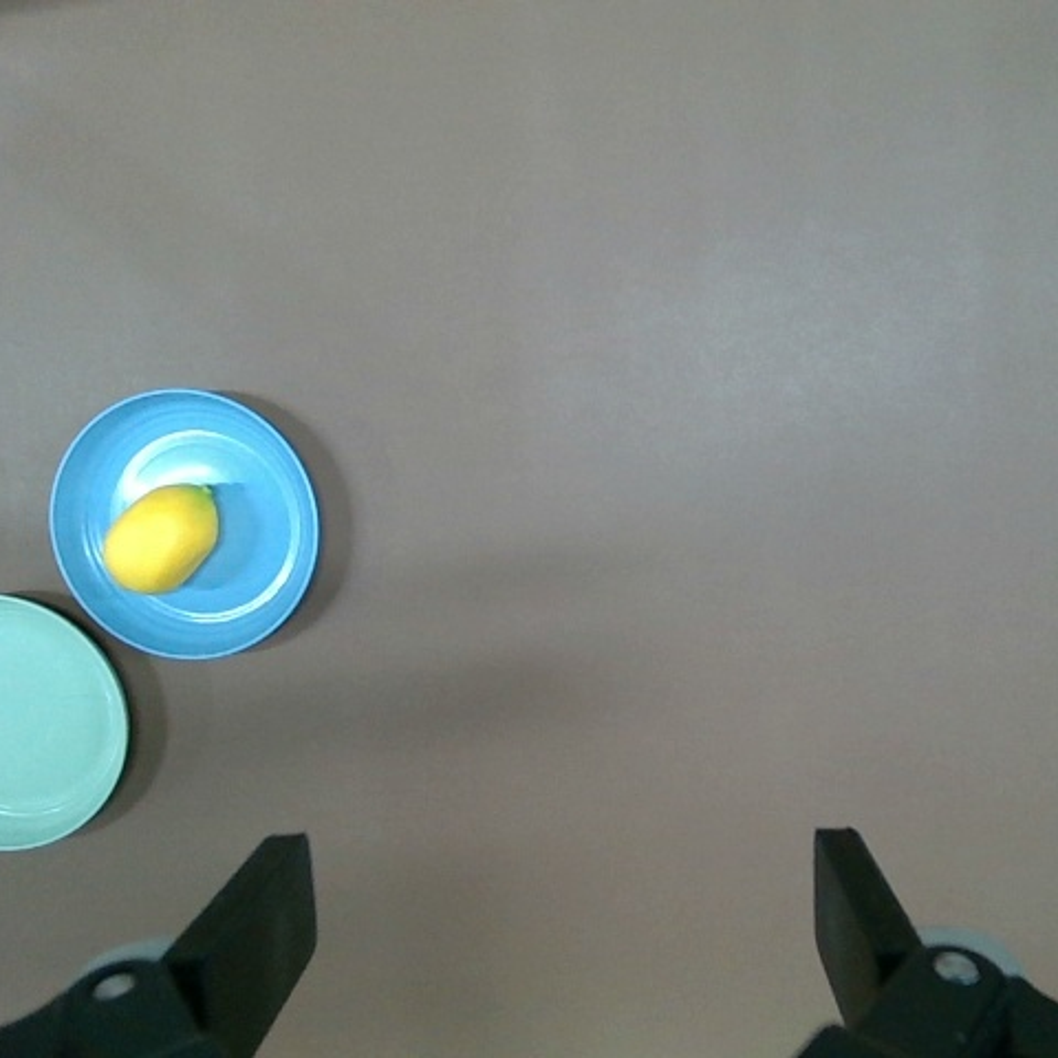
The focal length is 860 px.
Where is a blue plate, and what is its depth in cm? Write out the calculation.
Pixel: (270, 514)
Edges: (184, 389), (184, 660)
Apparent span = 660 − 389 = 271 px
Real span ≈ 20.1 cm
Depth = focal length × real span ÷ apparent span = 860 × 20.1 ÷ 271 = 63.8 cm
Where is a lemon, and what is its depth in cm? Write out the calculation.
Pixel: (162, 538)
Edges: (117, 584), (210, 491)
Apparent span = √((210 − 117)² + (584 − 491)²) = 132 px
Real span ≈ 8.9 cm
Depth = focal length × real span ÷ apparent span = 860 × 8.9 ÷ 132 = 58.0 cm
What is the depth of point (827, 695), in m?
0.64
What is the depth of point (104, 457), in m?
0.63
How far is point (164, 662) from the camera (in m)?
0.66
